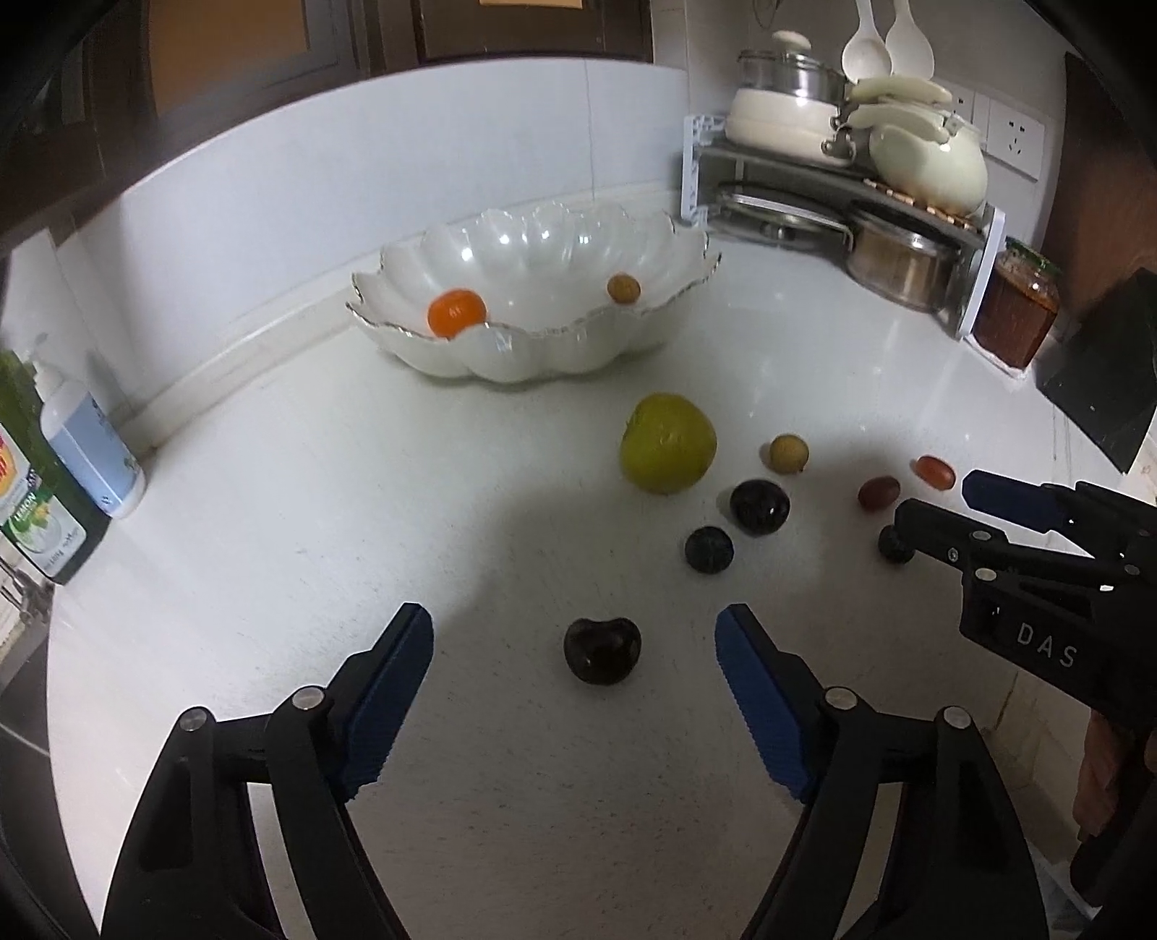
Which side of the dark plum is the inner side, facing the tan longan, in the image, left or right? right
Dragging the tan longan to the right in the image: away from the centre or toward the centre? away from the centre
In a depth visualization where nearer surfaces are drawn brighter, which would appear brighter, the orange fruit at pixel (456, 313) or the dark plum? the dark plum
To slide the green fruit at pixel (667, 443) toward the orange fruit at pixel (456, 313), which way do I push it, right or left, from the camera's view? left
